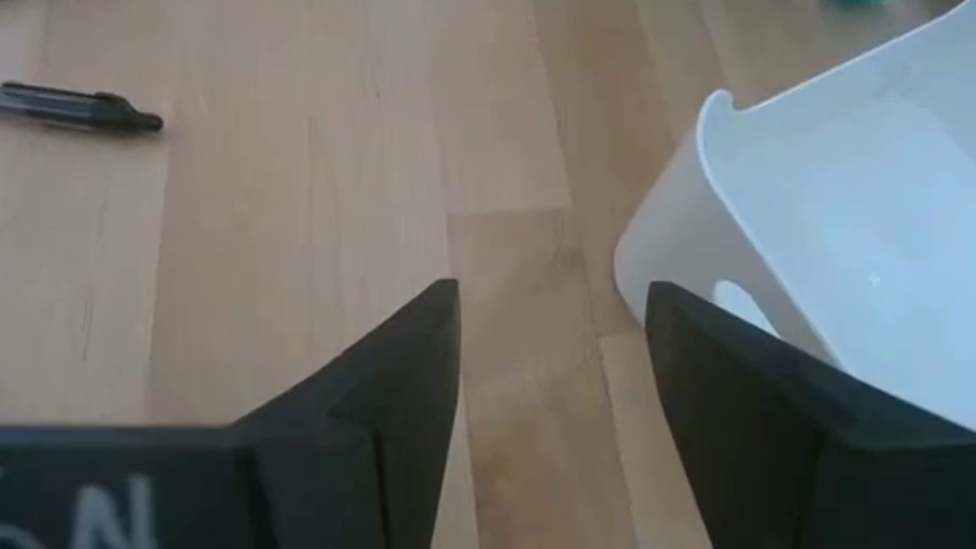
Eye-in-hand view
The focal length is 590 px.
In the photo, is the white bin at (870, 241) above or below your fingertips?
above
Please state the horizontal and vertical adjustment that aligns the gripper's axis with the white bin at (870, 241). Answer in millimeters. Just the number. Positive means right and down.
[+140, +32]
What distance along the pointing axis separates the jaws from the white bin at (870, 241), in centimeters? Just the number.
11.8
